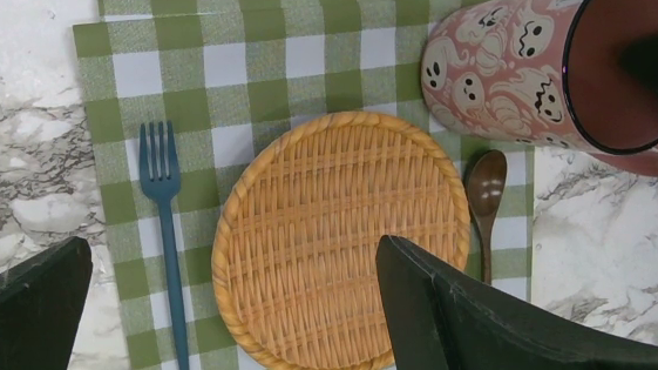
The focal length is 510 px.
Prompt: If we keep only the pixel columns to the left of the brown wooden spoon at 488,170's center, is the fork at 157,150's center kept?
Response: yes

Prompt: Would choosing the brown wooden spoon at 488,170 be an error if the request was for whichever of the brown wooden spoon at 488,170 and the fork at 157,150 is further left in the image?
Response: yes

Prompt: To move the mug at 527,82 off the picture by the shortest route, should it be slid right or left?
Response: right

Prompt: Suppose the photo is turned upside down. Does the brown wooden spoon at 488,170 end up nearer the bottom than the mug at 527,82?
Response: no

